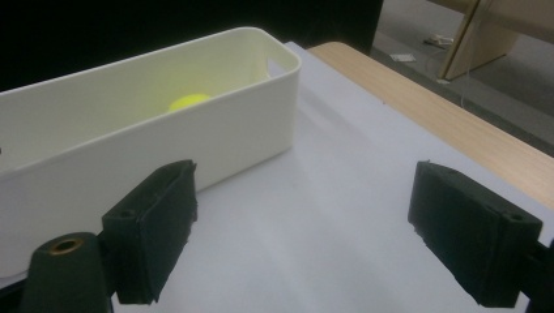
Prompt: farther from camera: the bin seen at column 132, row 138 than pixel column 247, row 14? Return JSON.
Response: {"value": false}

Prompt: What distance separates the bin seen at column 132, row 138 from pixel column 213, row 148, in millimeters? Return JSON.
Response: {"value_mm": 62}

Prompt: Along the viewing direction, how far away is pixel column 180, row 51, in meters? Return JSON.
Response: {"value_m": 0.257}

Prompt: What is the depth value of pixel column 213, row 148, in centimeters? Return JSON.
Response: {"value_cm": 22.9}

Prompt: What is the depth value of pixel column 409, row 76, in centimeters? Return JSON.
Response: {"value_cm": 157.8}

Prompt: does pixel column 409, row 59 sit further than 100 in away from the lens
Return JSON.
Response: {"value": false}

